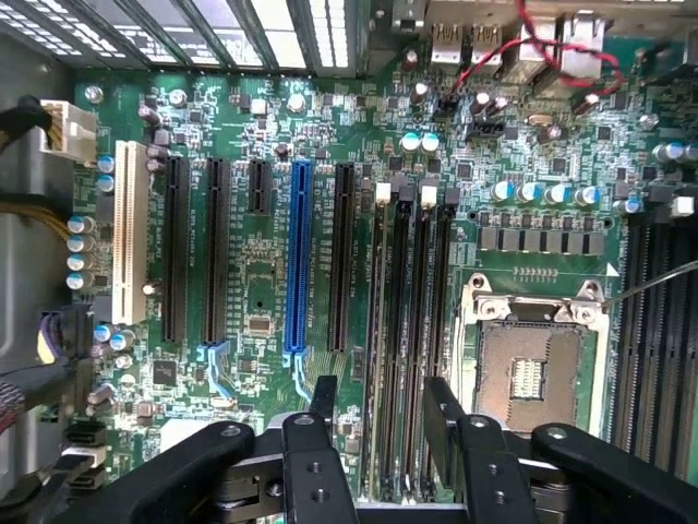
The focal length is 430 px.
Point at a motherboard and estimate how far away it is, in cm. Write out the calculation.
Pixel: (281, 231)
Edges: (75, 293), (626, 264)
Size in the image = √((626 − 75)² + (293 − 264)²) = 552 px
Physical size ≈ 27.6 cm
Distance = focal length × physical size ÷ size in the image = 430 × 27.6 ÷ 552 = 21.5 cm
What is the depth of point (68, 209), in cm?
21.2
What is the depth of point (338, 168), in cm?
20.1
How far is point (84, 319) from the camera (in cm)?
20.7
